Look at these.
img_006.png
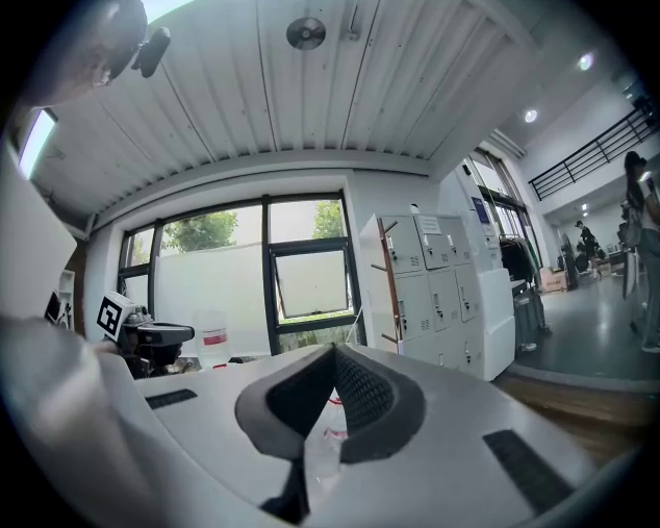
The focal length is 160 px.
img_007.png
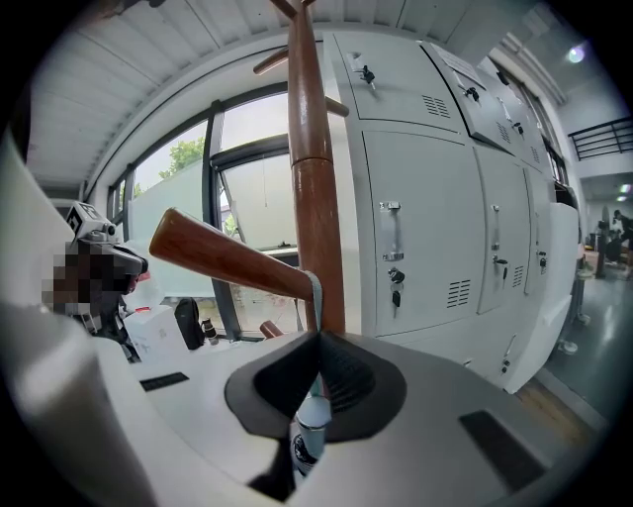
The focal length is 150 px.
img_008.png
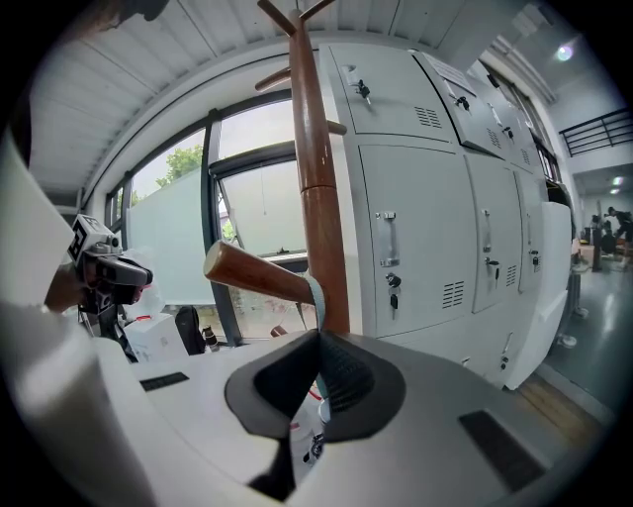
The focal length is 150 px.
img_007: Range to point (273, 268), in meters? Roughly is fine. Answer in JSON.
{"answer_m": 0.1}

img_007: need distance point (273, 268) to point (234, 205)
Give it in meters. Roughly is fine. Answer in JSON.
{"answer_m": 1.4}

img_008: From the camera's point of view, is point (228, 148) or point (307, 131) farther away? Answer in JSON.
{"answer": "point (228, 148)"}

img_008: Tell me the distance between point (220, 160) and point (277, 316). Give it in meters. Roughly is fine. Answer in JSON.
{"answer_m": 1.5}

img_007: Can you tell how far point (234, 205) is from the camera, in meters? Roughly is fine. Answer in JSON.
{"answer_m": 1.2}

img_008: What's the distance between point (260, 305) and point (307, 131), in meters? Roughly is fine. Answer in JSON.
{"answer_m": 1.4}

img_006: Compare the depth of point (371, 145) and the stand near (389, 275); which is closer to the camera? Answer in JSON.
{"answer": "stand near (389, 275)"}

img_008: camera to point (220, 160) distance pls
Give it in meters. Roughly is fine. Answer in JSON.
{"answer_m": 1.0}

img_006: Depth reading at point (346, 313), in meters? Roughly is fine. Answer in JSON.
{"answer_m": 1.7}

